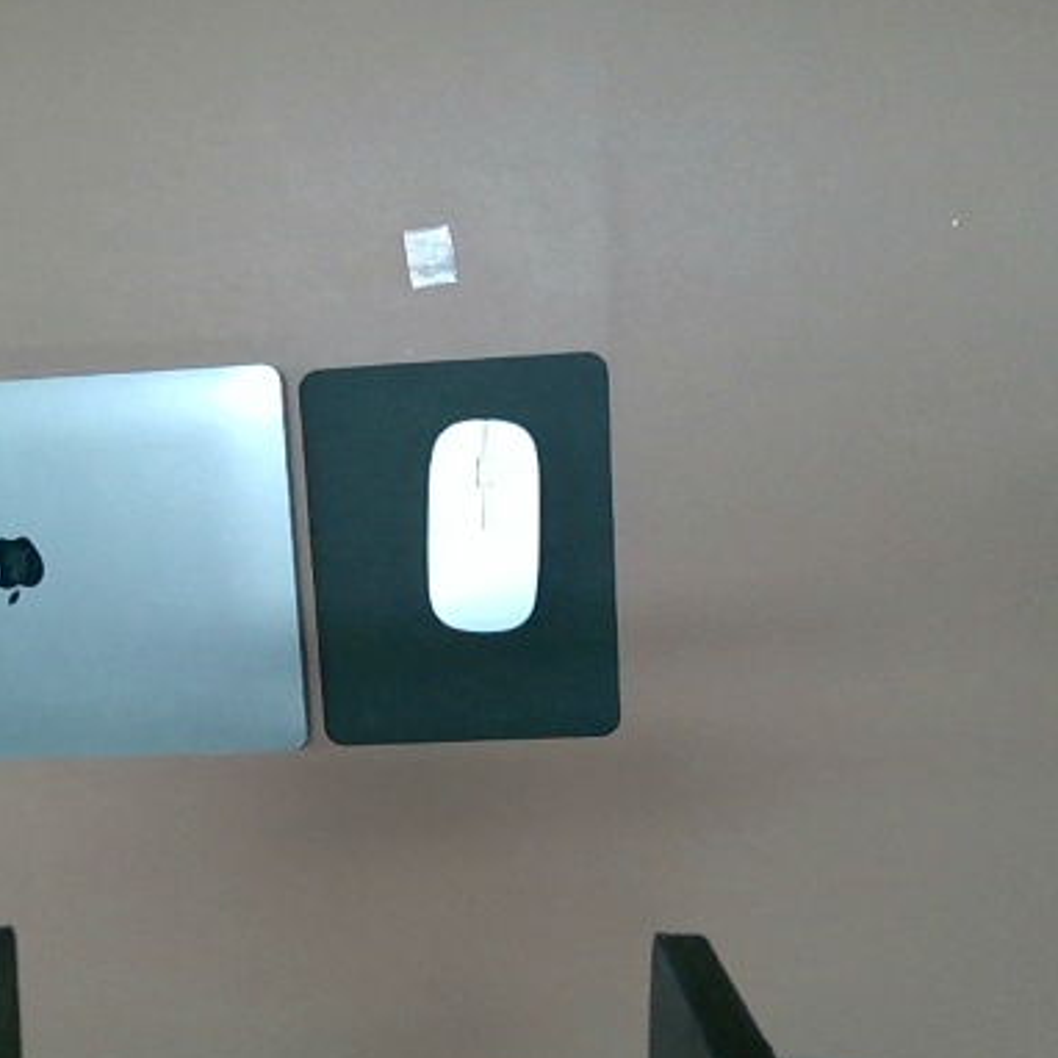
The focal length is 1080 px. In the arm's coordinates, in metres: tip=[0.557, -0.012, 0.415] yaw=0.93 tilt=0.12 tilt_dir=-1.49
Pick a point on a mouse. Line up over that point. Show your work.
Mouse: at (480, 522)
Spot straight below the gripper: (455, 537)
Error right in the image ~ 0.013 m
Error up in the image ~ 0.009 m
Image right, in the arm's axes = (cos(yaw), sin(yaw)) = (cos(0.93), sin(0.93)) = (0.598, 0.802)
Image up, in the arm's axes = (-sin(yaw), cos(yaw)) = (-0.802, 0.598)
Move = error right * image right + error up * image up = 0.013 * (0.598, 0.802) + 0.009 * (-0.802, 0.598) = (0.001, 0.016) m
New position = tip + move = (0.557, -0.012) + (0.001, 0.016) = (0.558, 0.004) m
Distance to move = sqrt(0.001**2 + 0.016**2) = 0.016 m
Lined up before moving (within 0.02 m)? 0.016 < 0.02, so yes
